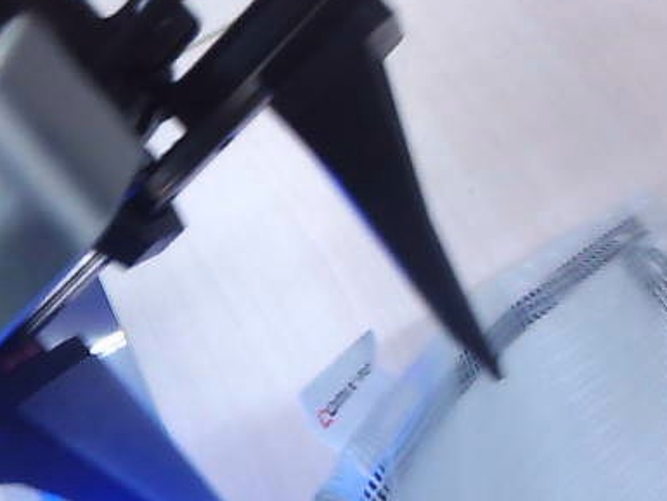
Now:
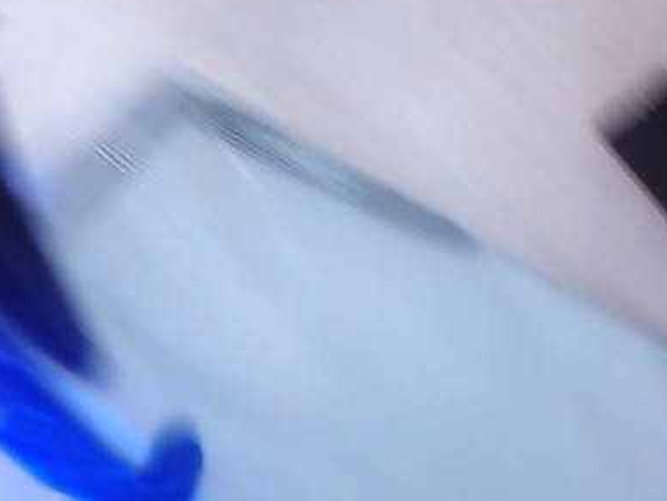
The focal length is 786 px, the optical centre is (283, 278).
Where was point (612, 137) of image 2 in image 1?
out of view
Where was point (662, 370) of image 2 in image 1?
out of view
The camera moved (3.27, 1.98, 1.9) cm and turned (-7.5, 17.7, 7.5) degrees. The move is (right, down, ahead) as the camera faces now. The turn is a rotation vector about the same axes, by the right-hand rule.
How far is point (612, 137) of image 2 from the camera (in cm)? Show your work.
In image 1: out of view, so can't triangulate
Estimated depth ≈ 36.1 cm
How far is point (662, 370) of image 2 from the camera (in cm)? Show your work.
In image 1: out of view, so can't triangulate
Estimated depth ≈ 34.1 cm
